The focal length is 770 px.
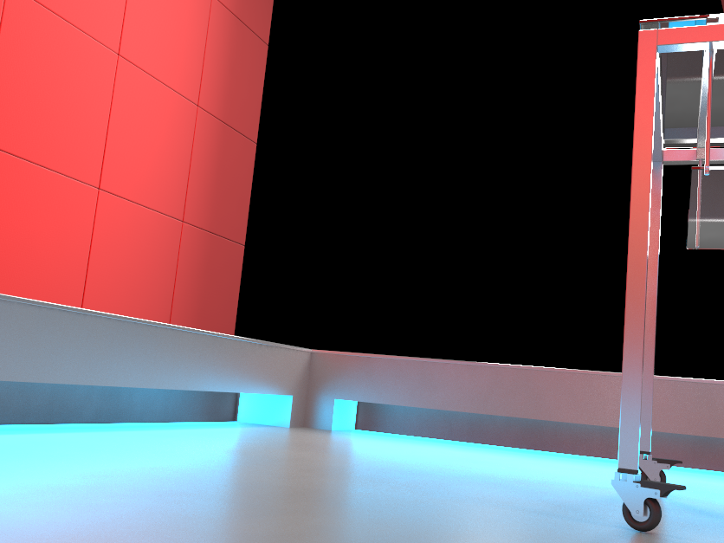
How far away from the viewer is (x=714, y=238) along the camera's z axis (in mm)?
1391

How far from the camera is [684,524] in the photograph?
1059mm

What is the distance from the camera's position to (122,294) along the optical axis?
113 inches

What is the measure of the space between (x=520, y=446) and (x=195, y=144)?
1.83 meters

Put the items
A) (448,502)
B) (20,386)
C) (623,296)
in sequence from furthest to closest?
1. (623,296)
2. (20,386)
3. (448,502)

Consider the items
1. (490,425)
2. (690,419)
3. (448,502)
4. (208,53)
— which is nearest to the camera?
(448,502)

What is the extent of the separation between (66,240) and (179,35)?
1037 mm

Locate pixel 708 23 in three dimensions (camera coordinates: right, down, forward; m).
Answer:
(0.48, -0.34, 1.05)

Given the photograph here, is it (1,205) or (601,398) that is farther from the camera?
(1,205)

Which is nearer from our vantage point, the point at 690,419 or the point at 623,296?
the point at 690,419

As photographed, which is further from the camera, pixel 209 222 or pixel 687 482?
pixel 209 222

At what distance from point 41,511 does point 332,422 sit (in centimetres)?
173

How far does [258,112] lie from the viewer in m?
3.72

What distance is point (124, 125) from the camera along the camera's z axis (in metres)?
2.85

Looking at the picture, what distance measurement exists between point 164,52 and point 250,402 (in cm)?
147

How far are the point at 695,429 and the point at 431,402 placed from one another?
75 centimetres

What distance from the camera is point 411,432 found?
256 centimetres

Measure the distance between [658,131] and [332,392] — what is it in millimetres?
1422

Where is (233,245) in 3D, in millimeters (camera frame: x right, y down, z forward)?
(-591, -119, 3549)

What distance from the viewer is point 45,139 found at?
8.22 ft

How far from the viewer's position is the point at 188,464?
48.6 inches

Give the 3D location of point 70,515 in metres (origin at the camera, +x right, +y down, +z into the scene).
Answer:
(-0.28, 0.24, 0.75)

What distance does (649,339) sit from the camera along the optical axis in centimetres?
148
